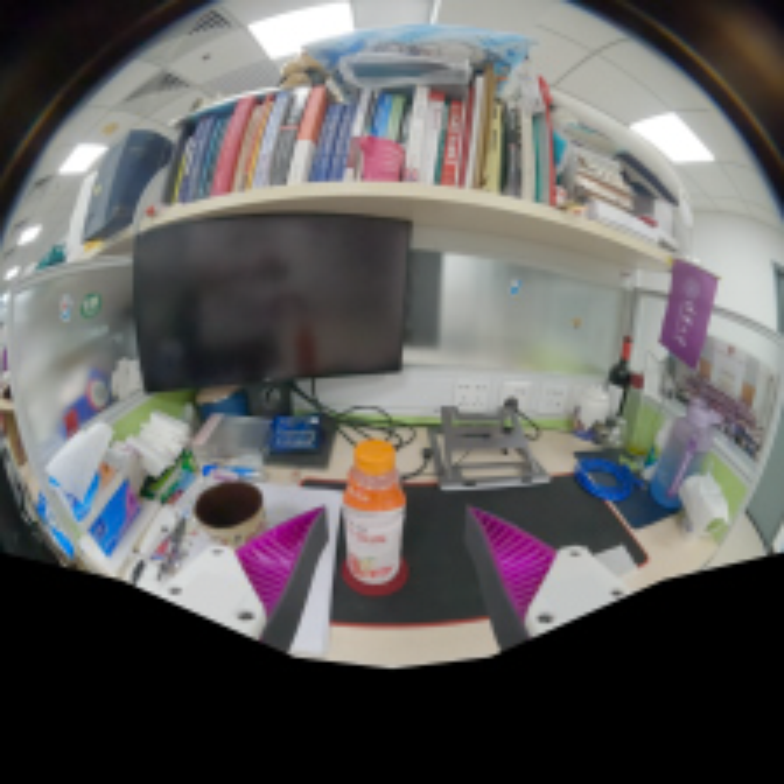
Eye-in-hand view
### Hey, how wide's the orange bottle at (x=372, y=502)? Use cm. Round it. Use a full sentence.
In reality, the orange bottle at (x=372, y=502) is 6 cm wide.

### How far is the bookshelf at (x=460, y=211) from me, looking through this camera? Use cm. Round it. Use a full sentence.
The camera is separated from the bookshelf at (x=460, y=211) by 44 cm.

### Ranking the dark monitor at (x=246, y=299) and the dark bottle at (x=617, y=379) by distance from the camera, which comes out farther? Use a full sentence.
Of the dark monitor at (x=246, y=299) and the dark bottle at (x=617, y=379), the one with the larger depth is the dark bottle.

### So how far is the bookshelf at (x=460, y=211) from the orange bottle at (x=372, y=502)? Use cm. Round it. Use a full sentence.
The Euclidean distance from the bookshelf at (x=460, y=211) to the orange bottle at (x=372, y=502) measures 45 cm.

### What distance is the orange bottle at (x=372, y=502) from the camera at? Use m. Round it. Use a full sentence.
The z-distance from the camera to the orange bottle at (x=372, y=502) is 0.28 m.

